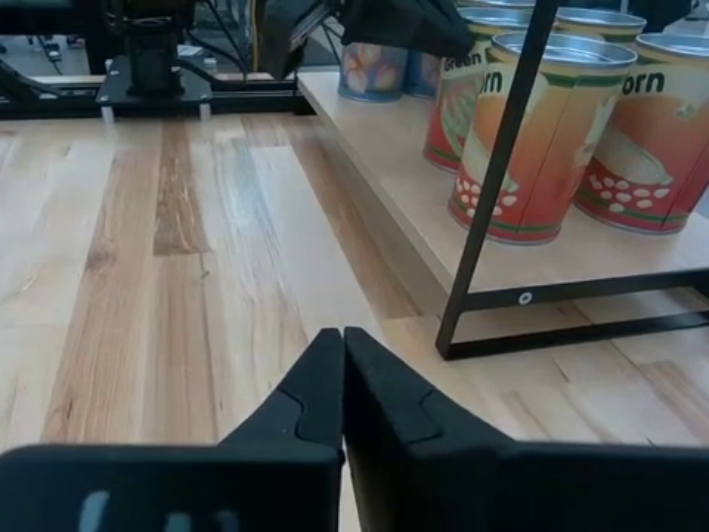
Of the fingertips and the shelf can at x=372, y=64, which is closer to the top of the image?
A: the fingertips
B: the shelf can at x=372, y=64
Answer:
B
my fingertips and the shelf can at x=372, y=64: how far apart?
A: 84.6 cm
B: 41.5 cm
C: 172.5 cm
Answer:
B
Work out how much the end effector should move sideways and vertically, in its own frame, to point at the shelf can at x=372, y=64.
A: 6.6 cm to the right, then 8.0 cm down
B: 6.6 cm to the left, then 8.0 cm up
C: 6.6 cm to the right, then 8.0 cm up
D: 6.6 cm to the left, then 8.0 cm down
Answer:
C
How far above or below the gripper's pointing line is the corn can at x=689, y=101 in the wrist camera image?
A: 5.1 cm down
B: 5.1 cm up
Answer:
B
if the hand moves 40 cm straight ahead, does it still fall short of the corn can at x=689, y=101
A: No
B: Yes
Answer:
A
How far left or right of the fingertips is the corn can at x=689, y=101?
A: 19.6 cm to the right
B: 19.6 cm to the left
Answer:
A
